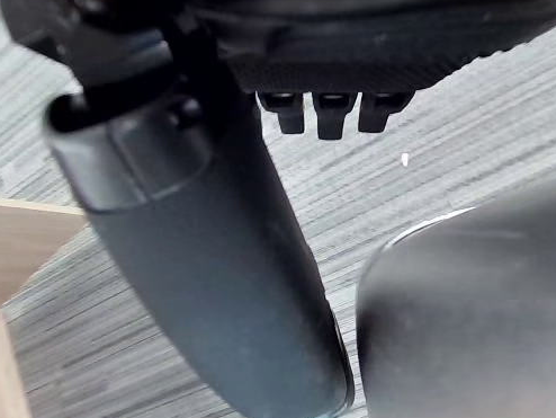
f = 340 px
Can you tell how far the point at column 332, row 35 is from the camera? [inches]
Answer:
2.0in
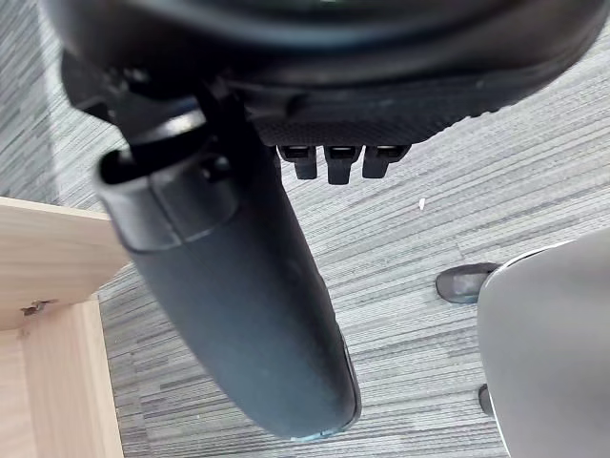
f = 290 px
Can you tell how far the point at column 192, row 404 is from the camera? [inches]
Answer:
30.2in
